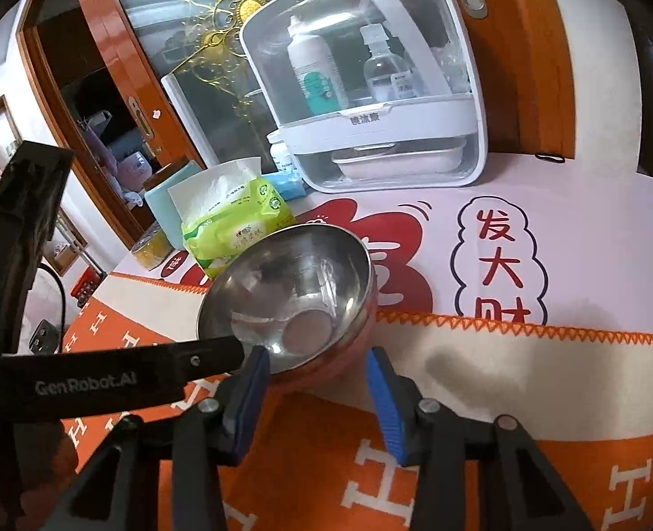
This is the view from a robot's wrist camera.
### Report the depth value at the surface at (97, 300). In cm, please. Format: JSON
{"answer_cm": 43.2}

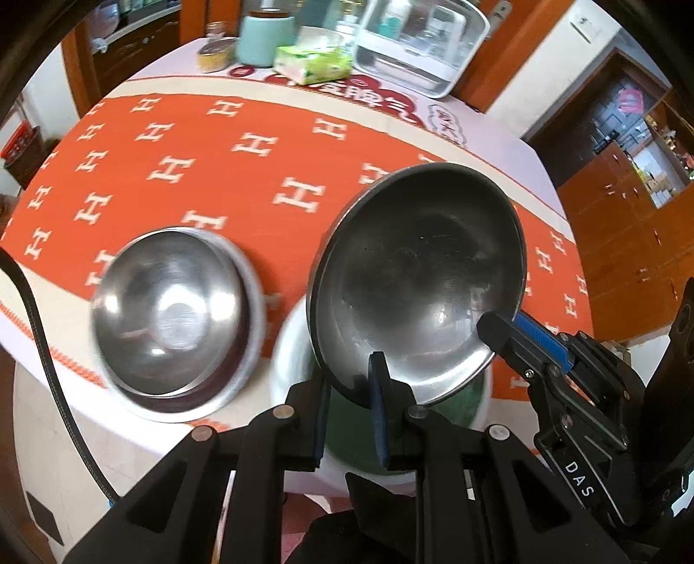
### Report the depth value at the surface at (506, 132). In cm, please. Format: JSON
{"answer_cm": 54.4}

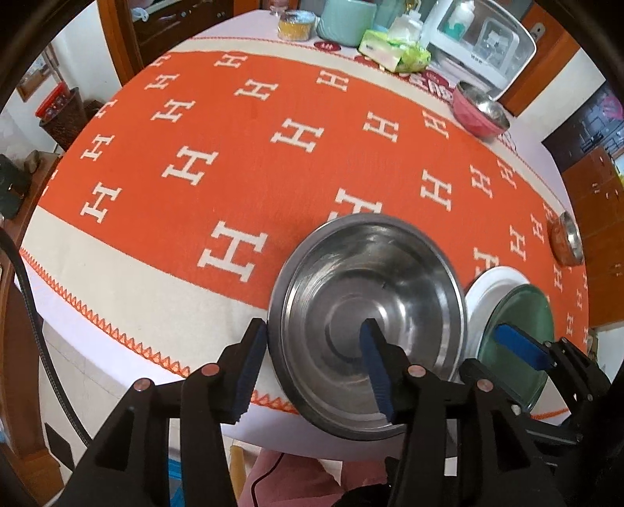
### Report the depth value at the surface at (113, 282). In cm, please. Format: JSON
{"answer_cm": 16.0}

